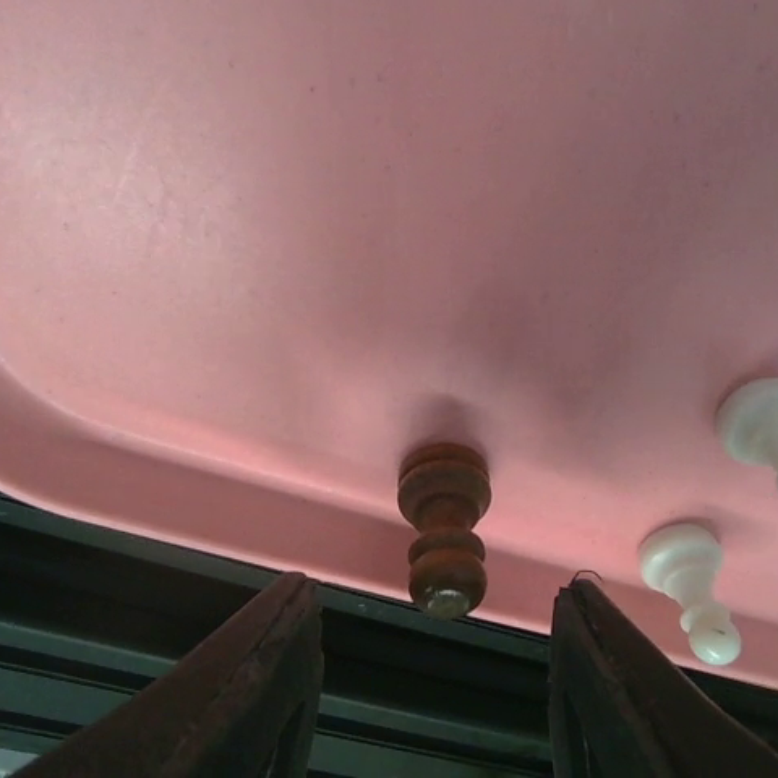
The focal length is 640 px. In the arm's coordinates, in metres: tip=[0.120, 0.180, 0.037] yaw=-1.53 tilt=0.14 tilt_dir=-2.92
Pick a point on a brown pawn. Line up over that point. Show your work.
Brown pawn: at (444, 478)
Going straight down, the gripper lands at: (443, 613)
Gap right in the image ≈ 0.000 m
Gap up in the image ≈ 0.010 m
Image right, in the arm's axes = (cos(yaw), sin(yaw)) = (cos(-1.53), sin(-1.53)) = (0.041, -0.999)
Image up, in the arm's axes = (-sin(yaw), cos(yaw)) = (0.999, 0.041)
Move = gap right × image right + gap up × image up = 0.000 × (0.041, -0.999) + 0.010 × (0.999, 0.041) = (0.010, 0.000) m
Goal = tip + move = (0.120, 0.180) + (0.010, 0.000) = (0.130, 0.180) m
Distance to move = √(0.010² + 0.000²) = 0.010 m
Lined up already (within 0.02 m)? 0.010 < 0.02, so yes
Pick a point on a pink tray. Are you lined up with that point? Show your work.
Pink tray: at (250, 250)
Going straight down, the gripper lands at: (443, 613)
Gap right in the image ≈ -0.026 m
Gap up in the image ≈ 0.048 m
Image right, in the arm's axes = (cos(yaw), sin(yaw)) = (cos(-1.53), sin(-1.53)) = (0.041, -0.999)
Image up, in the arm's axes = (-sin(yaw), cos(yaw)) = (0.999, 0.041)
Move = gap right × image right + gap up × image up = -0.026 × (0.041, -0.999) + 0.048 × (0.999, 0.041) = (0.047, 0.028) m
Goal = tip + move = (0.120, 0.180) + (0.047, 0.028) = (0.167, 0.208) m
Distance to move = √(0.047² + 0.028²) = 0.055 m
Lined up (within 0.02 m)? 0.055 ≥ 0.02, so no
